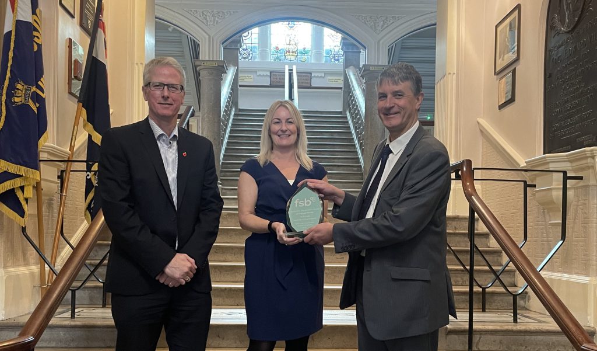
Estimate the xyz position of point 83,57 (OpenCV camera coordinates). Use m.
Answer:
(-1.80, -0.98, 4.66)

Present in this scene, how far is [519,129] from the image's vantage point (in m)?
4.88

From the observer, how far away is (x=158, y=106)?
2070 mm

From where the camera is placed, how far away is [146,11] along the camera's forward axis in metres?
5.59

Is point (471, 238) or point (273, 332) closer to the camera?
point (273, 332)

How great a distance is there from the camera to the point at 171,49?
540 inches

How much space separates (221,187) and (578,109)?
457 cm

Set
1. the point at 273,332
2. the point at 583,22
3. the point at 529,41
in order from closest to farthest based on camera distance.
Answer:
the point at 273,332
the point at 583,22
the point at 529,41

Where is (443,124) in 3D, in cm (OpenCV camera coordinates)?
(152, -53, 582)

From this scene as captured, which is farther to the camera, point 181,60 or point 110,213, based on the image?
point 181,60

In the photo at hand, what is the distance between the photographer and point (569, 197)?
392cm

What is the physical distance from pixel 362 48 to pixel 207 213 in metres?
10.8

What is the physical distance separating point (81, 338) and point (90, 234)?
123 centimetres

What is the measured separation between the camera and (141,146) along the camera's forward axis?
2.05 metres

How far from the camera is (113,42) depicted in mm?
5406

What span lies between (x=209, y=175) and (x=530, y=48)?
3569 millimetres

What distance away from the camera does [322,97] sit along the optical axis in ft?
55.9

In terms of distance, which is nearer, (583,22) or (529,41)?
(583,22)

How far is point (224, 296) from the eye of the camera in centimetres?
414

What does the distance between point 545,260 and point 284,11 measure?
9.48 m

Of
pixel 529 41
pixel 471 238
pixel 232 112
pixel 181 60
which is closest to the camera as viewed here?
pixel 471 238

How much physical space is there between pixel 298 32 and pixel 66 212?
14377 millimetres

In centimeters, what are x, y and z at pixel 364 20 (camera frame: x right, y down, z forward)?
(143, -337, 1215)
